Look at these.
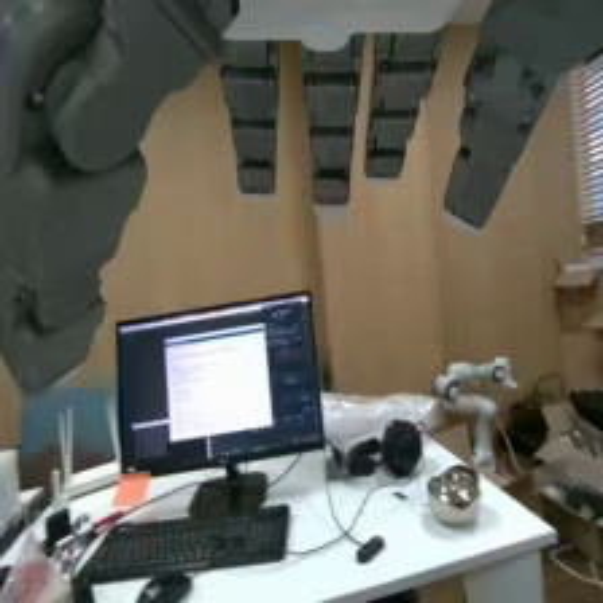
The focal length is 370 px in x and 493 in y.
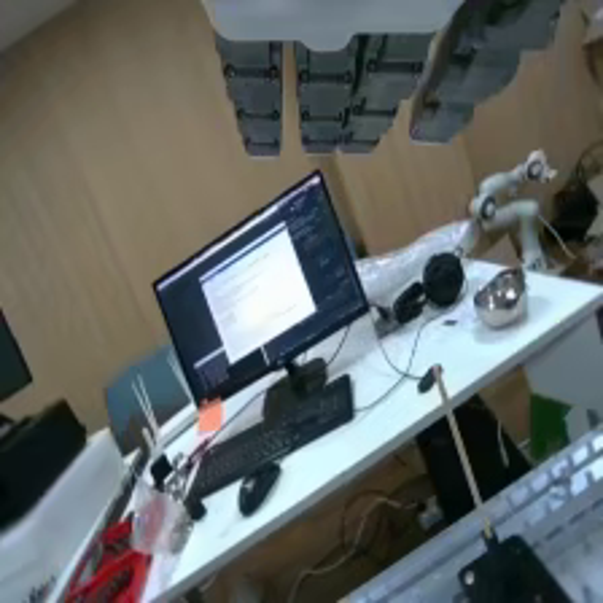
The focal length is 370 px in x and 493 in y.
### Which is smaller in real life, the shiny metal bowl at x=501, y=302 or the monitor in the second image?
shiny metal bowl

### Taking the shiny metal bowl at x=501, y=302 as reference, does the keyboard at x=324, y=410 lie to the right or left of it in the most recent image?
left

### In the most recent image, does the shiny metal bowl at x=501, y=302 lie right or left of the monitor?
right

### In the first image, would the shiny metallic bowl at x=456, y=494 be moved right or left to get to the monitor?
left

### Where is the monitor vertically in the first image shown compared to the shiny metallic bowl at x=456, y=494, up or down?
up

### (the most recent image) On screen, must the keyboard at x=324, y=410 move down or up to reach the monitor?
up

